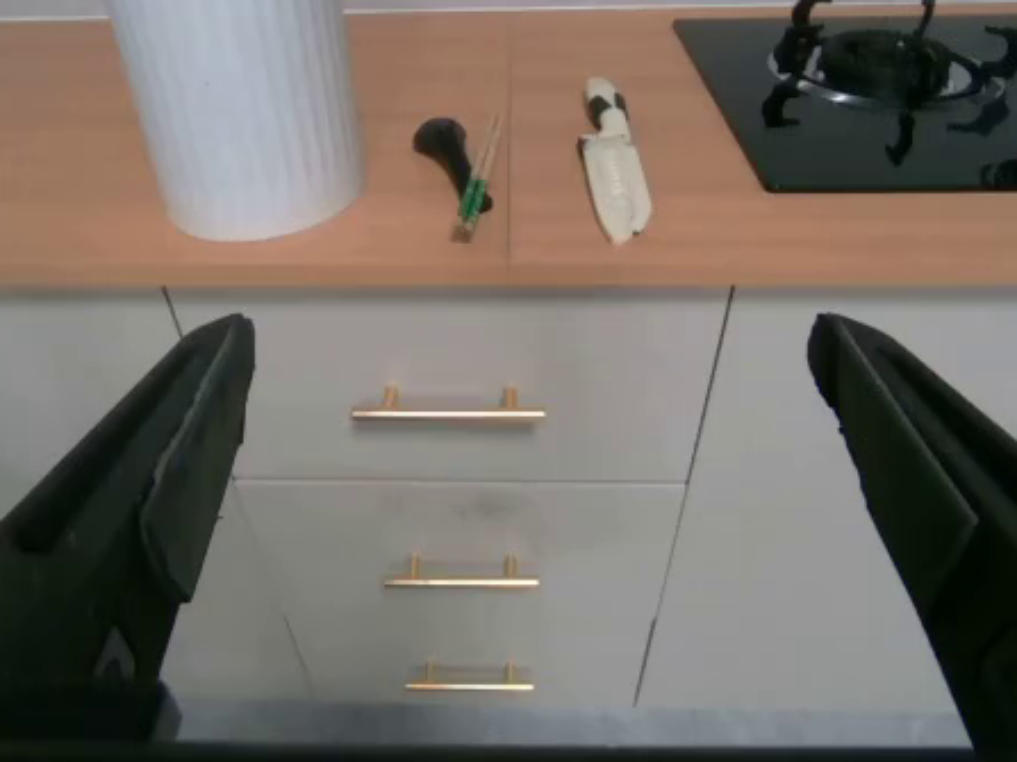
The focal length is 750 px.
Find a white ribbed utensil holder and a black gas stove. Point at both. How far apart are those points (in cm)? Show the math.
White ribbed utensil holder: pixel (237, 80), depth ~ 43.3 cm
Black gas stove: pixel (940, 92), depth ~ 64.6 cm
Gap in the image plane ~ 54.9 cm
Depth gap = 64.6 - 43.3 = 21.3 cm
Total distance = sqrt(gap in the image plane**2 + depth gap**2) = sqrt(54.9**2 + 21.3**2) = 58.9 cm
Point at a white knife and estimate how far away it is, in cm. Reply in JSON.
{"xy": [617, 158], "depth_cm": 55.7}
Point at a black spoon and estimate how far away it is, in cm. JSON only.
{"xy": [440, 144], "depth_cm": 57.1}
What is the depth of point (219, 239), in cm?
49.6
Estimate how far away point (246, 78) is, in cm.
43.5
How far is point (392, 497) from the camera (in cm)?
65.8
